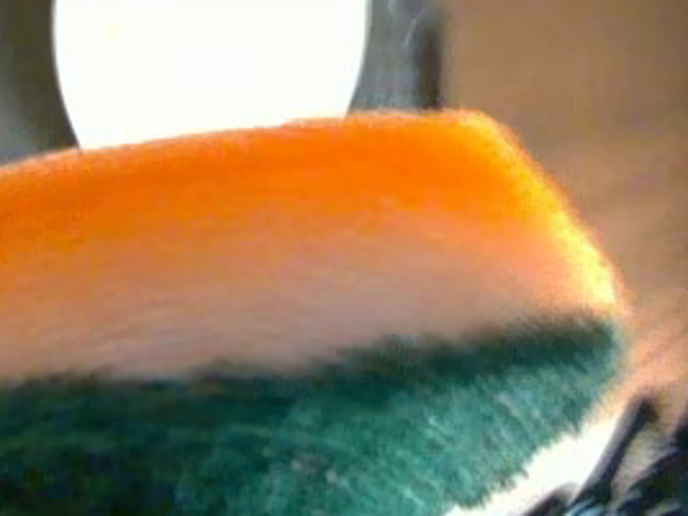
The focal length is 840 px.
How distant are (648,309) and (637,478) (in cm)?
39.1

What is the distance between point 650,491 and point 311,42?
0.32m

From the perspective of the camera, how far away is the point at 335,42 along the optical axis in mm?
456

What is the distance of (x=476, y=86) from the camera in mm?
598

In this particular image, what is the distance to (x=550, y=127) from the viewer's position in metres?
0.68

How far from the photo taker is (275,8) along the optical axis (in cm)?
43.5

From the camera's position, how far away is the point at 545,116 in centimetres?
66.9

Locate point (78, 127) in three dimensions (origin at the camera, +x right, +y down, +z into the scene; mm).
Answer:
(-119, -59, 363)

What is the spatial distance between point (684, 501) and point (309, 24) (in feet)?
1.09

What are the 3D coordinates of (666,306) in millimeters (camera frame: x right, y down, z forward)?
(326, 50, 889)

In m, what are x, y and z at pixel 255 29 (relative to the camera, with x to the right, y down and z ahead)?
(-0.047, -0.119, 0.432)

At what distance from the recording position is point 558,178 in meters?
0.70

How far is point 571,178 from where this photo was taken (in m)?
0.71

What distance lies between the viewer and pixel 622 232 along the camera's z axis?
2.617ft

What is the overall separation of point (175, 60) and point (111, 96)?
4.1cm

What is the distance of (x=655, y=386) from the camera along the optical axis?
891 mm
